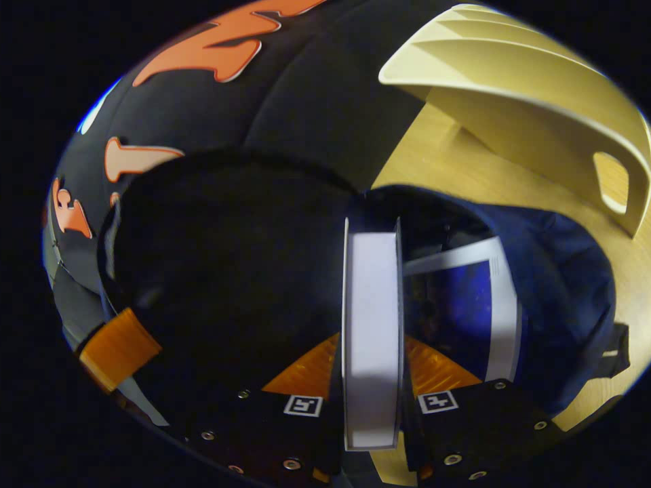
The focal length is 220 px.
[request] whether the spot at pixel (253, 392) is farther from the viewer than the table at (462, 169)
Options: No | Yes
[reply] No
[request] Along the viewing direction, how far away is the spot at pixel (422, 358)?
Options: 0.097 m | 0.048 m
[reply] 0.097 m
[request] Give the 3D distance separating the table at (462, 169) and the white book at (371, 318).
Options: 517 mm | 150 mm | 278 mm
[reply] 278 mm
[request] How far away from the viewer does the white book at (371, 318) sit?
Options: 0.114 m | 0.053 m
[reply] 0.114 m
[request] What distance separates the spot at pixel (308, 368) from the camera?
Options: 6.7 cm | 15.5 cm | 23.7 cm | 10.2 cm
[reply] 10.2 cm
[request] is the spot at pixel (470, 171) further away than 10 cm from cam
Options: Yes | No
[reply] Yes
